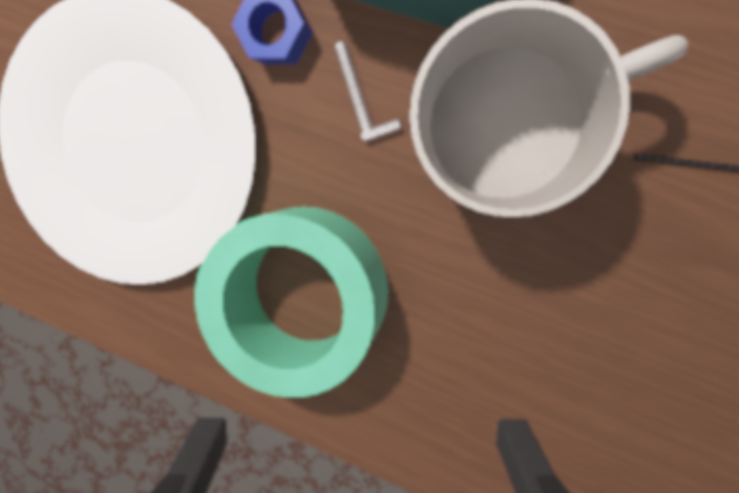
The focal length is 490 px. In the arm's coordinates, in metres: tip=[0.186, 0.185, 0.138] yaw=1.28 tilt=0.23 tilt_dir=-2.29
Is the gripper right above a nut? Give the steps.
Nut: pixel (257, 19)
Going straight down, the gripper lands at: (424, 276)
Offset right in the picture: about -0.107 m
Offset up in the picture: about 0.158 m
Picture right, in the arm's axes = (cos(yaw), sin(yaw)) = (cos(1.28), sin(1.28)) = (0.287, 0.958)
Picture up, in the arm's axes = (-sin(yaw), cos(yaw)) = (-0.958, 0.287)
Move = offset right * picture right + offset up * picture up = -0.107 * (0.287, 0.958) + 0.158 * (-0.958, 0.287) = (-0.182, -0.057) m
Target = tip + move = (0.186, 0.185) + (-0.182, -0.057) = (0.004, 0.128) m
Length of the move = sqrt((-0.182)^2 + (-0.057)^2) = 0.191 m
Lined up (within 0.02 m)? 0.191 >= 0.02, so no
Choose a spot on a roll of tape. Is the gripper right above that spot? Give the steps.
Roll of tape: pixel (252, 328)
Going straight down, the gripper lands at: (424, 276)
Offset right in the picture: about -0.109 m
Offset up in the picture: about -0.036 m
Picture right, in the arm's axes = (cos(yaw), sin(yaw)) = (cos(1.28), sin(1.28)) = (0.287, 0.958)
Picture up, in the arm's axes = (-sin(yaw), cos(yaw)) = (-0.958, 0.287)
Move = offset right * picture right + offset up * picture up = -0.109 * (0.287, 0.958) + (-0.036) * (-0.958, 0.287) = (0.003, -0.115) m
Target = tip + move = (0.186, 0.185) + (0.003, -0.115) = (0.189, 0.070) m
Length of the move = sqrt(0.003^2 + (-0.115)^2) = 0.115 m
Lined up (within 0.02 m)? 0.115 >= 0.02, so no
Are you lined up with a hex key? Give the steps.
Hex key: pixel (360, 101)
Going straight down, the gripper lands at: (424, 276)
Offset right in the picture: about -0.042 m
Offset up in the picture: about 0.109 m
Picture right, in the arm's axes = (cos(yaw), sin(yaw)) = (cos(1.28), sin(1.28)) = (0.287, 0.958)
Picture up, in the arm's axes = (-sin(yaw), cos(yaw)) = (-0.958, 0.287)
Move = offset right * picture right + offset up * picture up = -0.042 * (0.287, 0.958) + 0.109 * (-0.958, 0.287) = (-0.116, -0.009) m
Target = tip + move = (0.186, 0.185) + (-0.116, -0.009) = (0.070, 0.176) m
Length of the move = sqrt((-0.116)^2 + (-0.009)^2) = 0.116 m
Lined up (within 0.02 m)? 0.116 >= 0.02, so no
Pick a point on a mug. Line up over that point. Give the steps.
Mug: pixel (525, 105)
Going straight down, the gripper lands at: (424, 276)
Offset right in the picture: about 0.055 m
Offset up in the picture: about 0.105 m
Picture right, in the arm's axes = (cos(yaw), sin(yaw)) = (cos(1.28), sin(1.28)) = (0.287, 0.958)
Picture up, in the arm's axes = (-sin(yaw), cos(yaw)) = (-0.958, 0.287)
Move = offset right * picture right + offset up * picture up = 0.055 * (0.287, 0.958) + 0.105 * (-0.958, 0.287) = (-0.085, 0.083) m
Target = tip + move = (0.186, 0.185) + (-0.085, 0.083) = (0.101, 0.268) m
Length of the move = sqrt((-0.085)^2 + 0.083^2) = 0.119 m
Already lined up (within 0.02 m)? 0.119 >= 0.02, so no
